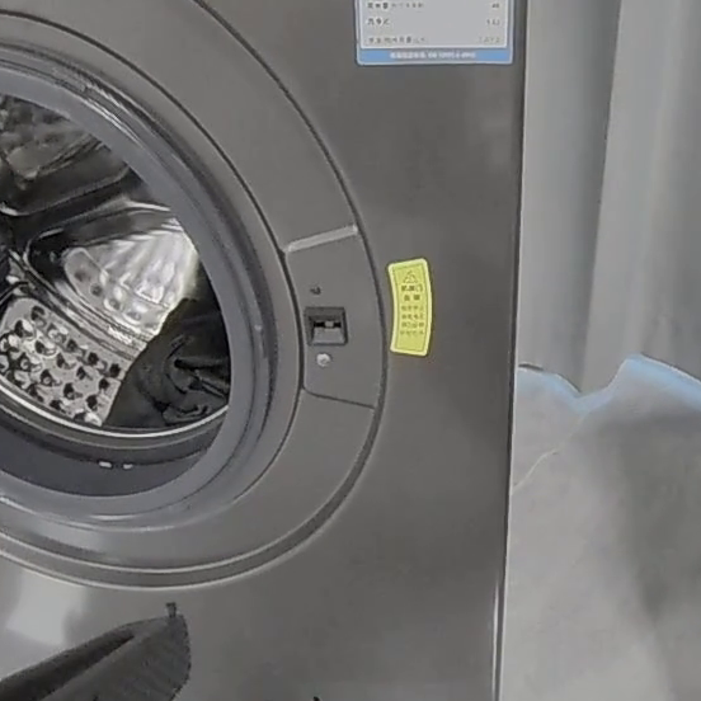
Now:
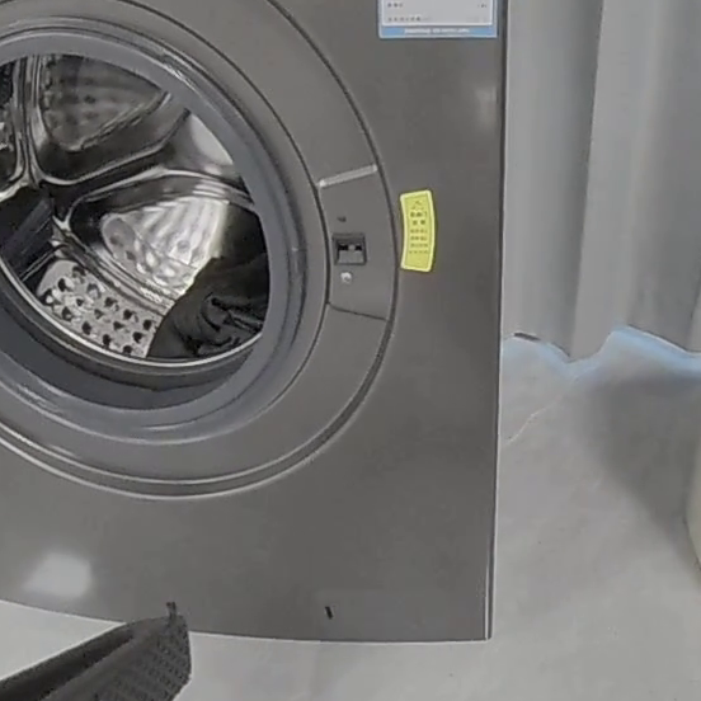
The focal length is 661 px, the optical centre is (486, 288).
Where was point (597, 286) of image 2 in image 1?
[609, 314]
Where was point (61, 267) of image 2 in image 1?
[20, 307]
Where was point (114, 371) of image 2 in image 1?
[68, 443]
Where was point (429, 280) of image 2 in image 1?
[425, 361]
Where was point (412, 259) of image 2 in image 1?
[403, 340]
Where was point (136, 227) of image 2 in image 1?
[103, 261]
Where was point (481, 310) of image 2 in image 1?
[491, 397]
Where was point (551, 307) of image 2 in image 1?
[561, 340]
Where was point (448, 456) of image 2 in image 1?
[451, 553]
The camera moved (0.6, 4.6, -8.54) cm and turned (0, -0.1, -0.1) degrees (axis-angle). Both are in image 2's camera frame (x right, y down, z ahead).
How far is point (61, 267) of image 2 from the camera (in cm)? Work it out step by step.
Match in image 1: (20, 307)
Lens distortion: too large to triangulate
Depth by eye ~ 71.8 cm
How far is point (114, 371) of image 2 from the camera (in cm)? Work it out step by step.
Match in image 1: (68, 443)
Lens distortion: too large to triangulate
Depth by eye ~ 54.5 cm
